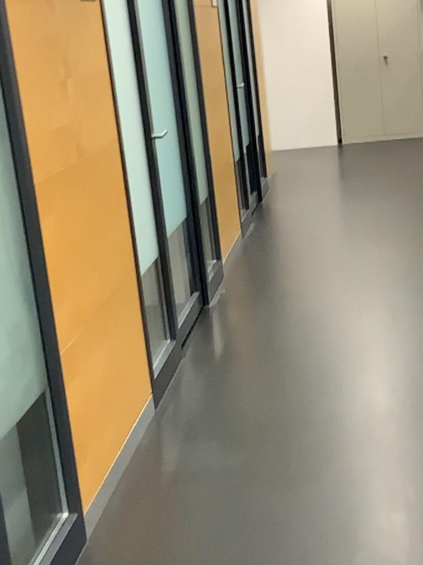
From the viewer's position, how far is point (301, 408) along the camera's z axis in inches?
156

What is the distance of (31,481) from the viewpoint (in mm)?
2859

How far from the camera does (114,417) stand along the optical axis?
3450 mm

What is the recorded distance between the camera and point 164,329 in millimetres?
4632

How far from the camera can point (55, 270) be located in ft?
10.2

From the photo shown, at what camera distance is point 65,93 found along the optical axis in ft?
10.8

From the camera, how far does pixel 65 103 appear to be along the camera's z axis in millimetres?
3294

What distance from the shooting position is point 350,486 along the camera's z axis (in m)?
3.25

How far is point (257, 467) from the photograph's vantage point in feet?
11.4
